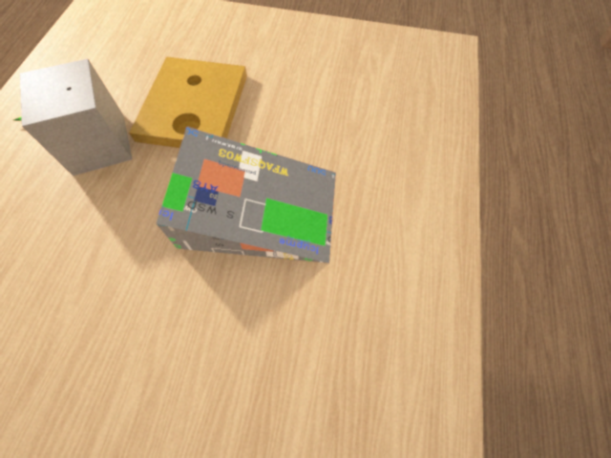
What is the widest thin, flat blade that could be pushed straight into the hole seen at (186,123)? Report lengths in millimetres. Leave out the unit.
32
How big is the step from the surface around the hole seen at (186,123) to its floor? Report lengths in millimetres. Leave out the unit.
13
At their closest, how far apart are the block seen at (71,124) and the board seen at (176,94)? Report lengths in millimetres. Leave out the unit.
6
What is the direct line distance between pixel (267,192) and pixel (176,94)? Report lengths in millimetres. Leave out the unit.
182
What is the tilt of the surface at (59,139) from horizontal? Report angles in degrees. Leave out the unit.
90
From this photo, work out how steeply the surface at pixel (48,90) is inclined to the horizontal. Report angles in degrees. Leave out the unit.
0
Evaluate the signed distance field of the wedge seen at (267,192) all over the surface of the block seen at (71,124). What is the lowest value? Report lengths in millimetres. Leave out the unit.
77
